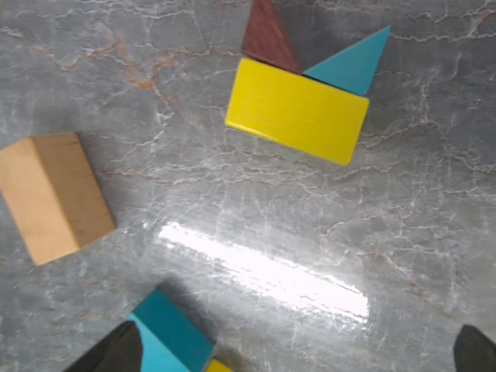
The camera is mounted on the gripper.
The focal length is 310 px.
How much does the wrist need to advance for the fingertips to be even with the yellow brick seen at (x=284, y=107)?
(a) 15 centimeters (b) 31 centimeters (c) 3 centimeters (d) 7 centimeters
(d)
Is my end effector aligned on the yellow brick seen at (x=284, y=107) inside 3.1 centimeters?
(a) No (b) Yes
(a)
